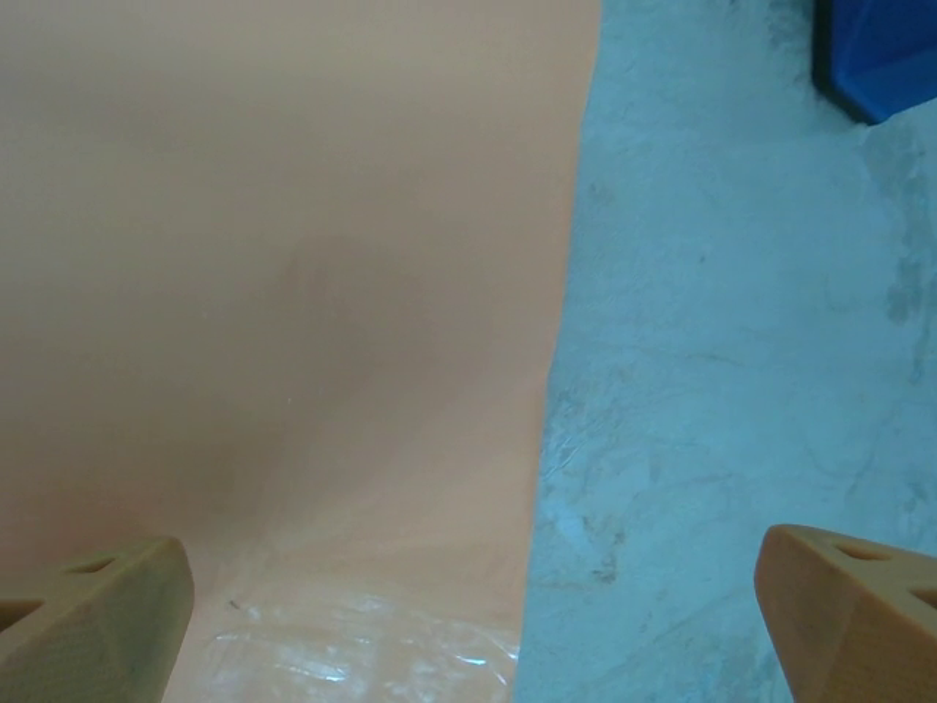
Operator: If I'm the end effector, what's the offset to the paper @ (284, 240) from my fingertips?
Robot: left 37 millimetres / up 41 millimetres / forward 43 millimetres
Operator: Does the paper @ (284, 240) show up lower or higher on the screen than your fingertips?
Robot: higher
